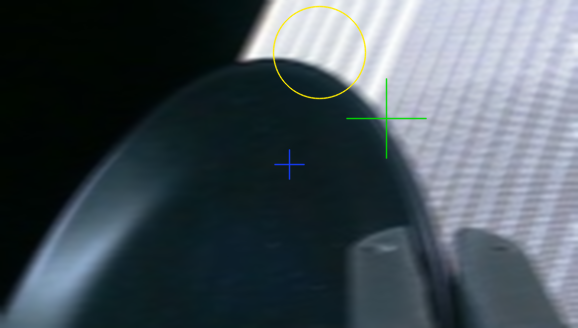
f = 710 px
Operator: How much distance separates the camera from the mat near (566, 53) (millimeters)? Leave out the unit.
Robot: 247
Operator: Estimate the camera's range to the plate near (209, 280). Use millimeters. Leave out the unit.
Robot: 193
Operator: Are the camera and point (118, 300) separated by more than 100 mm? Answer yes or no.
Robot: Yes
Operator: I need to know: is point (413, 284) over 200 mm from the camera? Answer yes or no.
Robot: No
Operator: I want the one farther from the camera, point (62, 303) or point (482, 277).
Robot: point (62, 303)
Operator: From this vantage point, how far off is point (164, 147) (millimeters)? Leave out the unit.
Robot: 216
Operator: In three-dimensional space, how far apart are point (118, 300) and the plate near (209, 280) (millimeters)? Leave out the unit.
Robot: 39
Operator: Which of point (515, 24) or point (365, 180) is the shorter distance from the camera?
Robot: point (365, 180)
